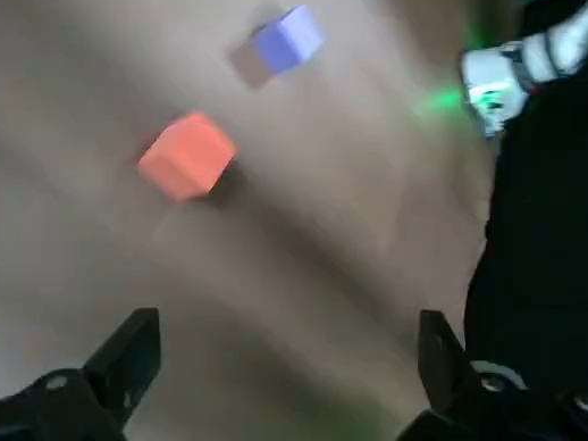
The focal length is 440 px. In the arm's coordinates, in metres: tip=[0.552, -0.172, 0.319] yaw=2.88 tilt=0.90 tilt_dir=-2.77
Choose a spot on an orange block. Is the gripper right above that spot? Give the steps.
Orange block: pixel (186, 155)
Spot straight below the gripper: (38, 326)
Error right in the image ≈ 0.086 m
Error up in the image ≈ 0.164 m
Image right, in the arm's axes = (cos(yaw), sin(yaw)) = (cos(2.88), sin(2.88)) = (-0.966, 0.259)
Image up, in the arm's axes = (-sin(yaw), cos(yaw)) = (-0.259, -0.966)
Move = error right * image right + error up * image up = 0.086 * (-0.966, 0.259) + 0.164 * (-0.259, -0.966) = (-0.126, -0.136) m
New position = tip + move = (0.552, -0.172) + (-0.126, -0.136) = (0.426, -0.308) m
Distance to move = sqrt((-0.126)^2 + (-0.136)^2) = 0.185 m
Lined up (within 0.02 m)? 0.185 >= 0.02, so no
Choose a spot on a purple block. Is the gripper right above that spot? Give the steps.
Purple block: pixel (287, 39)
Spot straight below the gripper: (38, 326)
Error right in the image ≈ 0.165 m
Error up in the image ≈ 0.316 m
Image right, in the arm's axes = (cos(yaw), sin(yaw)) = (cos(2.88), sin(2.88)) = (-0.966, 0.259)
Image up, in the arm's axes = (-sin(yaw), cos(yaw)) = (-0.259, -0.966)
Move = error right * image right + error up * image up = 0.165 * (-0.966, 0.259) + 0.316 * (-0.259, -0.966) = (-0.241, -0.263) m
New position = tip + move = (0.552, -0.172) + (-0.241, -0.263) = (0.311, -0.435) m
Distance to move = sqrt((-0.241)^2 + (-0.263)^2) = 0.357 m
Lined up (within 0.02 m)? 0.357 >= 0.02, so no
